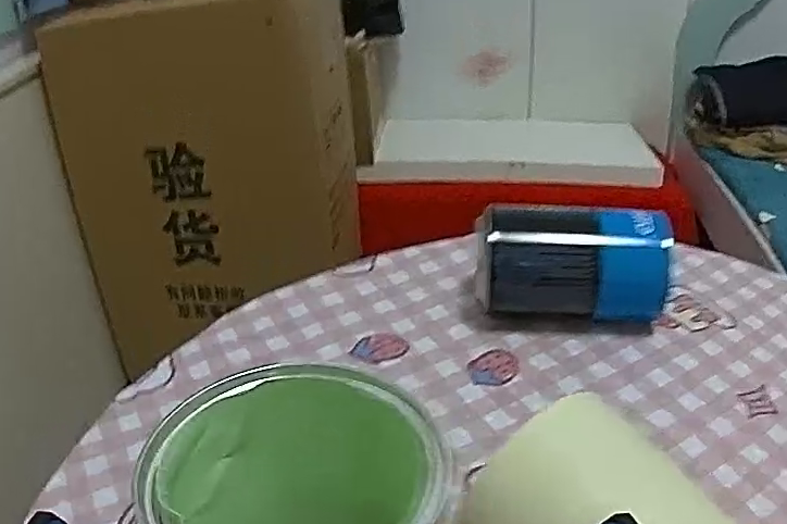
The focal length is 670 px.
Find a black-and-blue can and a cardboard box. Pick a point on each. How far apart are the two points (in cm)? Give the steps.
Black-and-blue can: at (602, 264), depth ~ 34.9 cm
Cardboard box: at (198, 102), depth ~ 96.0 cm
Gap in the image plane ~ 46.7 cm
Depth gap = 96.0 - 34.9 = 61.1 cm
Total distance = sqrt(gap in the image plane**2 + depth gap**2) = sqrt(46.7**2 + 61.1**2) = 76.9 cm
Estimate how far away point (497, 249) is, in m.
0.360
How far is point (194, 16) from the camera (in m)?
0.872
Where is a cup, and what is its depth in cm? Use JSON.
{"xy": [295, 490], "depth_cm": 17.8}
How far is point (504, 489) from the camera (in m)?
0.216
